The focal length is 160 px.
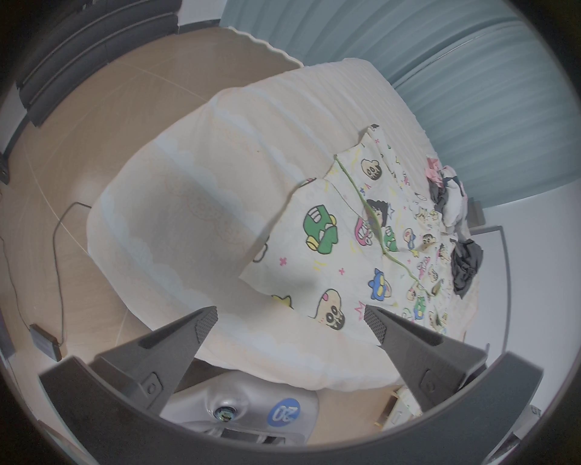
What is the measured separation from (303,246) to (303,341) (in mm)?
98

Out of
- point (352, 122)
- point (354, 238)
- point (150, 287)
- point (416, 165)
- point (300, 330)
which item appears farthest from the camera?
point (416, 165)

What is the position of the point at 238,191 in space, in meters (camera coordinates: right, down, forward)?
(-0.046, -0.035, 0.132)

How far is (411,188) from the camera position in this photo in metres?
0.33

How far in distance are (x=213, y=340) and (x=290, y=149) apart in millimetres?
210

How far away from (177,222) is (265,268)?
3.19 inches

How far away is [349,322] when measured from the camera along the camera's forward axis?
16.8 centimetres

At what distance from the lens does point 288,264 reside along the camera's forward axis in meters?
0.14

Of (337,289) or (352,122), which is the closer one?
(337,289)

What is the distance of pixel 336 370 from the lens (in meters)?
0.16

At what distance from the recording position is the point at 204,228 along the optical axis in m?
0.12

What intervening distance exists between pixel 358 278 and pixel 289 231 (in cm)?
10.5

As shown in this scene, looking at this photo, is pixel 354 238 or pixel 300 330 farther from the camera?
pixel 354 238

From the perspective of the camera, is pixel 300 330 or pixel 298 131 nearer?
pixel 300 330

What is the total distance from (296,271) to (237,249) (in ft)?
0.18

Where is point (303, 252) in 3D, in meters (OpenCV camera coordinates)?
(0.013, 0.020, 0.148)

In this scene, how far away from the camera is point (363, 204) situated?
8.04 inches

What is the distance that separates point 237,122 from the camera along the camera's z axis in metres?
0.15

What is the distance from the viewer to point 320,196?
0.557 feet

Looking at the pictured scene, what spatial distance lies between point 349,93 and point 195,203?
0.44 metres

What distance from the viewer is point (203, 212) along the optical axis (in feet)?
0.38

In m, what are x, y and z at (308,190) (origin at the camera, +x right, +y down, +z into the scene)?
(0.019, -0.044, 0.164)

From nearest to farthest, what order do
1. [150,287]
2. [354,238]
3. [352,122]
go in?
[150,287] → [354,238] → [352,122]
